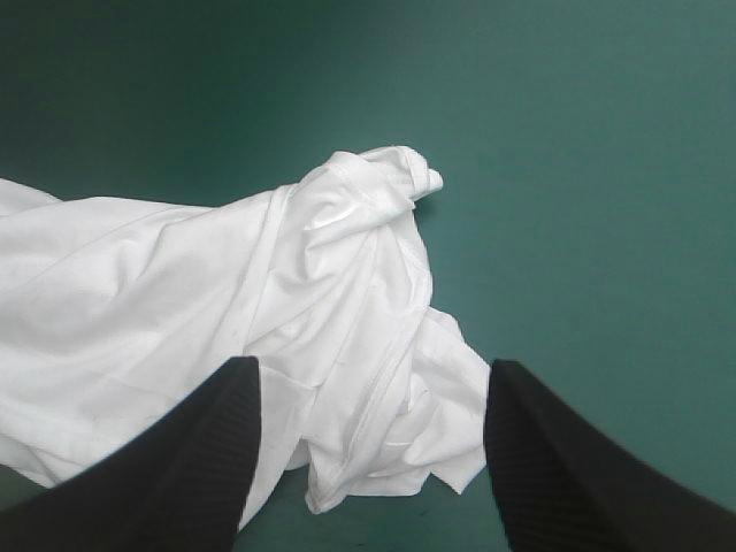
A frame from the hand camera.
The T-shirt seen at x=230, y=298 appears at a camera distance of 0.379 m.
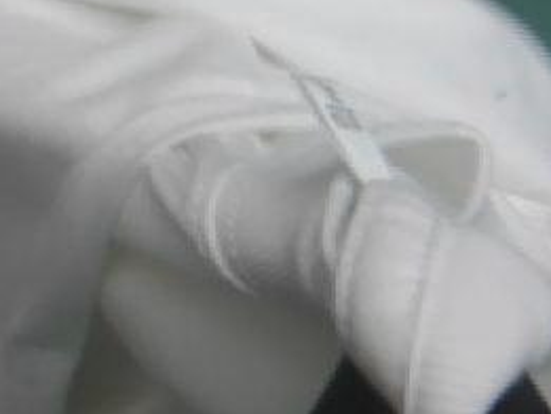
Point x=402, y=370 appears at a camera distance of 0.104 m.
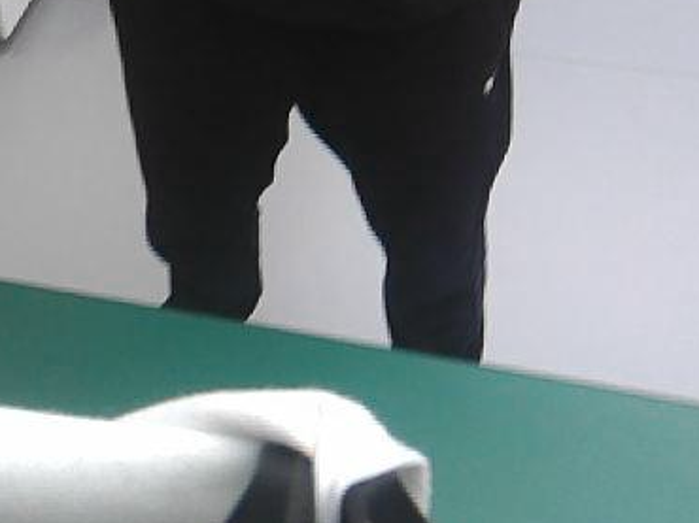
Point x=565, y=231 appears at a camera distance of 1.761 m.
